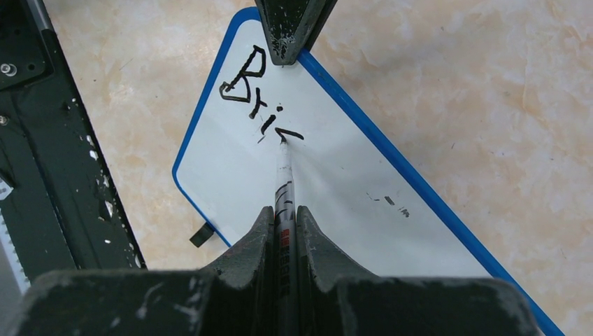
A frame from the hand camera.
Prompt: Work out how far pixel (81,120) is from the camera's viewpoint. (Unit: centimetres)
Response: Depth: 32.6 centimeters.

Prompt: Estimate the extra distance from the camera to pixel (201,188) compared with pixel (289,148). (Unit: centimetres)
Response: by 9.1 centimeters

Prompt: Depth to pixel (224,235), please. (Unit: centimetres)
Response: About 29.6 centimeters from the camera.

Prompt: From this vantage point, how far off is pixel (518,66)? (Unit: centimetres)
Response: It's 32.9 centimeters away.

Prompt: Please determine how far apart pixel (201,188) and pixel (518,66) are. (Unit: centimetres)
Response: Somewhere around 36.0 centimeters.

